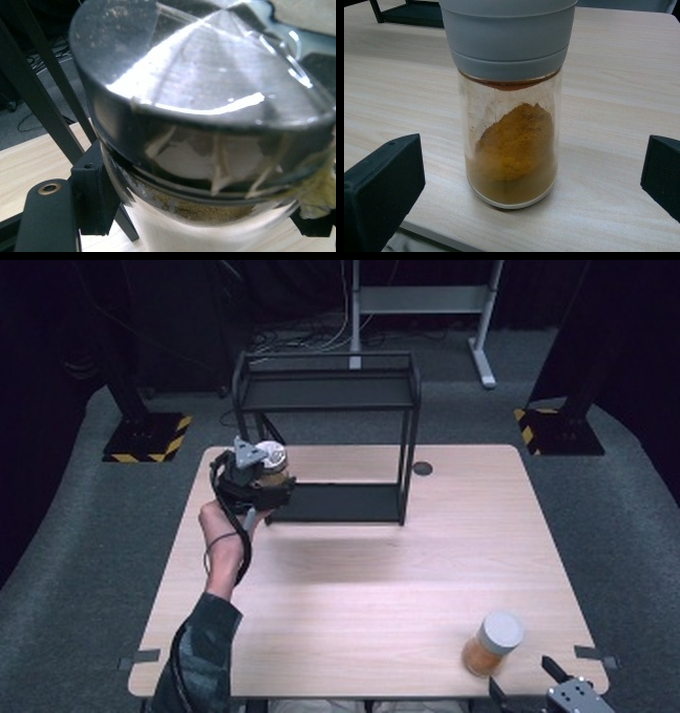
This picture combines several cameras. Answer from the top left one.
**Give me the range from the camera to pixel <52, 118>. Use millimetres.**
Somewhere near 117 mm.

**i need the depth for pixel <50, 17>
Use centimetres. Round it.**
Depth: 180 cm.

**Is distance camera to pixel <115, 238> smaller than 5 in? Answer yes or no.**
No.

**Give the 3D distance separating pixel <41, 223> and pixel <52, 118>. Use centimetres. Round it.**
About 7 cm, straight-line.

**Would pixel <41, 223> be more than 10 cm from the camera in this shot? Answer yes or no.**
No.

